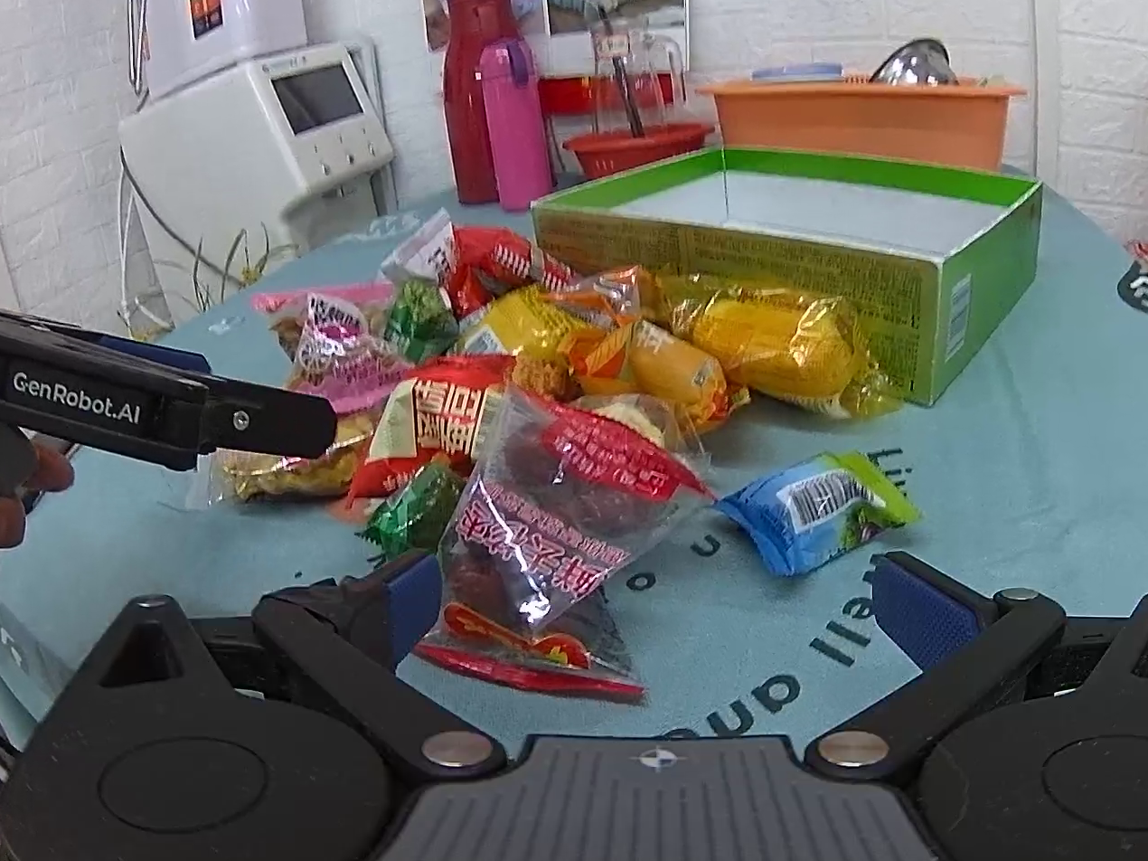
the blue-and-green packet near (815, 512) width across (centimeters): 3
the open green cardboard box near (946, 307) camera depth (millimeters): 262
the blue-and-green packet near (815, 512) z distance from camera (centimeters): 20
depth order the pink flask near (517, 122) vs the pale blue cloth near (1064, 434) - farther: pink flask
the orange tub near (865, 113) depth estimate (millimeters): 542
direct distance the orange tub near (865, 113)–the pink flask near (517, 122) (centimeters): 37
